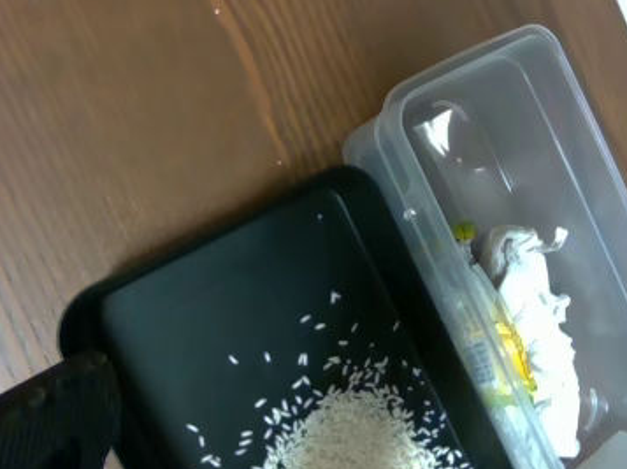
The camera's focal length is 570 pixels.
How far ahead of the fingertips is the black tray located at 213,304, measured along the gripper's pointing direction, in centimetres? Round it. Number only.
20
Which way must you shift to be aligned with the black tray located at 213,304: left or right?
left
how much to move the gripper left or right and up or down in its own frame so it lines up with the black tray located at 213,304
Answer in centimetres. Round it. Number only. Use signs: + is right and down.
(-10, 14)
